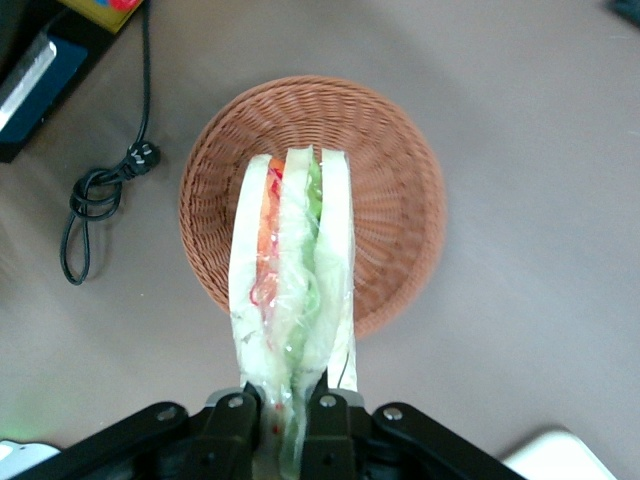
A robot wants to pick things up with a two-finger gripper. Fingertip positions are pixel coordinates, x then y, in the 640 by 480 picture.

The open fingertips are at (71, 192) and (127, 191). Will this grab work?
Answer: Yes

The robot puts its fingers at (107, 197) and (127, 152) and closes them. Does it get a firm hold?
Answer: No

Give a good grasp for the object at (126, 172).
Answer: [[101, 155], [133, 194]]

